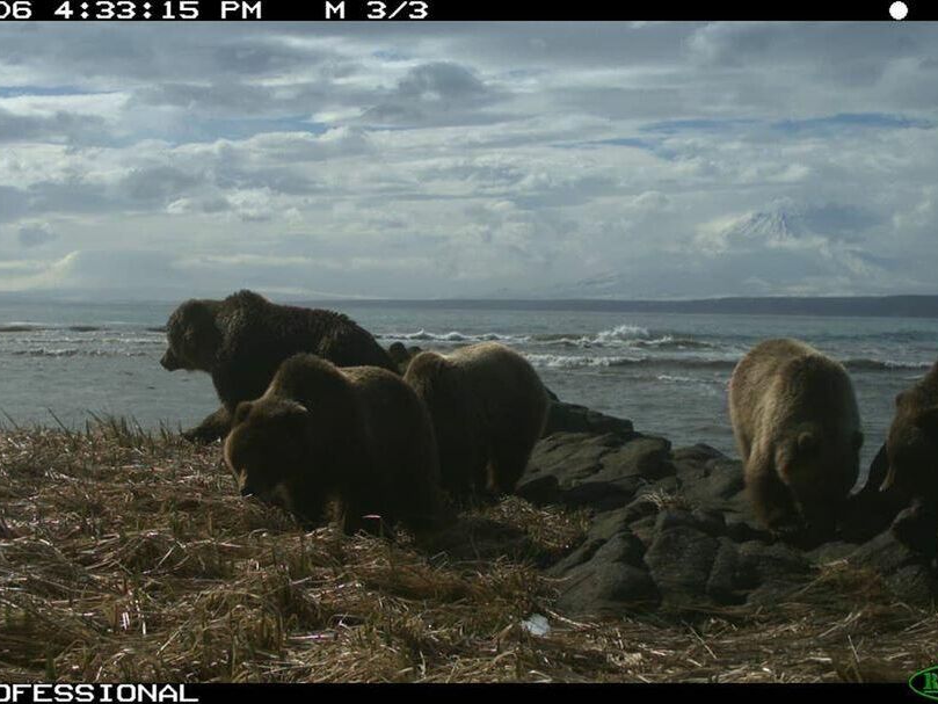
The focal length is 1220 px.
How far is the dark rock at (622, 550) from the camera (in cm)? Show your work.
Edge pixels: (592, 556), (644, 565)
Physical span ≈ 30.5 cm
Span in pixels = √((644 - 592)² + (565 - 556)²) = 53 px
Distance from the camera = focal length · physical span / span in pixels = 1220 · 30.5 / 53 = 702.1 cm
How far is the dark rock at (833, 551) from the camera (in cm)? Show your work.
Edge pixels: (807, 557), (858, 544)
Physical span ≈ 32.5 cm
Span in pixels = √((858 - 807)² + (557 - 544)²) = 53 px
Distance from the camera = focal length · physical span / span in pixels = 1220 · 32.5 / 53 = 748.1 cm
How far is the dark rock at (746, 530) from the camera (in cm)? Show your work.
Edge pixels: (725, 514), (771, 543)
Physical span ≈ 35.8 cm
Span in pixels = √((771 - 725)² + (543 - 514)²) = 54 px
Distance from the camera = focal length · physical span / span in pixels = 1220 · 35.8 / 54 = 808.8 cm
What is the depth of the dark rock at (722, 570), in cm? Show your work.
Edge pixels: (733, 543), (715, 600)
Physical span ≈ 33.2 cm
Span in pixels = √((733 - 715)² + (600 - 543)²) = 60 px
Distance from the camera = focal length · physical span / span in pixels = 1220 · 33.2 / 60 = 675.1 cm
